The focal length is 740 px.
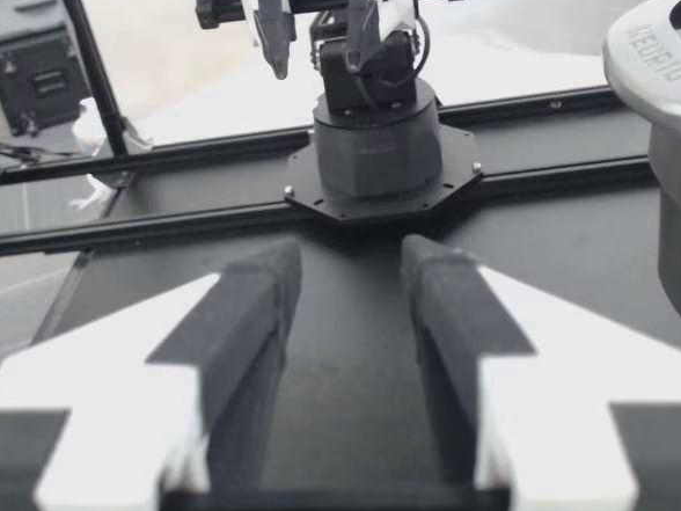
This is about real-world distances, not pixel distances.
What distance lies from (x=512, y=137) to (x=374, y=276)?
0.945ft

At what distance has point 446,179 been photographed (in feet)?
2.387

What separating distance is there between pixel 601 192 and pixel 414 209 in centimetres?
18.5

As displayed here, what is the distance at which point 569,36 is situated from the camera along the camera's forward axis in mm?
886

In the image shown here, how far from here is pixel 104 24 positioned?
842 millimetres

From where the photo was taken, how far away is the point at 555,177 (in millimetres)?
733

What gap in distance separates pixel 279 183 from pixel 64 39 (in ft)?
8.006

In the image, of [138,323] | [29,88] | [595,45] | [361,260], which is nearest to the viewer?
[138,323]

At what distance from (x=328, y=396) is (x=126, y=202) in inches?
16.37

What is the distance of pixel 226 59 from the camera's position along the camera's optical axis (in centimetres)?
89.1

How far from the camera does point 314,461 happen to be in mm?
489

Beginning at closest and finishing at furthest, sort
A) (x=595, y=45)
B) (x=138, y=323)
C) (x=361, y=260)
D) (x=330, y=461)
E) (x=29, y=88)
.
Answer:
(x=138, y=323) < (x=330, y=461) < (x=361, y=260) < (x=595, y=45) < (x=29, y=88)

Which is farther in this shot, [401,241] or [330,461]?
[401,241]

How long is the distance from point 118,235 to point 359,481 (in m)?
0.419

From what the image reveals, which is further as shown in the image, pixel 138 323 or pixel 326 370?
pixel 326 370

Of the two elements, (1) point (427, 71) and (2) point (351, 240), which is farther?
(1) point (427, 71)

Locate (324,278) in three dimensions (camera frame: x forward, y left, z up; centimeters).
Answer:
(66.3, 1.4, -2.1)

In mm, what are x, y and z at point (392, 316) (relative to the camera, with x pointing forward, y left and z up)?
(603, -42, -50)

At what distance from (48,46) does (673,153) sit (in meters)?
3.040

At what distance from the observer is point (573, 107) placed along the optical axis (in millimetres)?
875

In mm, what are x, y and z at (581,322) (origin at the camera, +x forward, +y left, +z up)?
(75, -25, -7)

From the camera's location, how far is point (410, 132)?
2.265 feet

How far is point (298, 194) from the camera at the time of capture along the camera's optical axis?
2.457 feet
